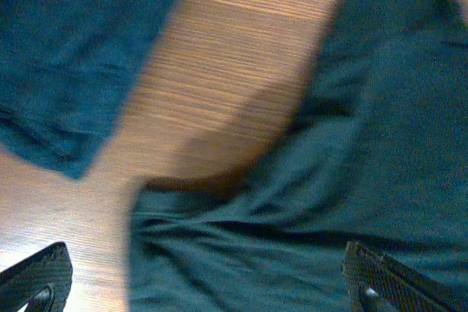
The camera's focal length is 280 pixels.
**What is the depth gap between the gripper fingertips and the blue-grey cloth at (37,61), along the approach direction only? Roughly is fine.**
14 centimeters.

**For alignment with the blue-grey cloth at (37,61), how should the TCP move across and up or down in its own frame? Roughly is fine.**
Left by 12 centimeters, then up by 5 centimeters.

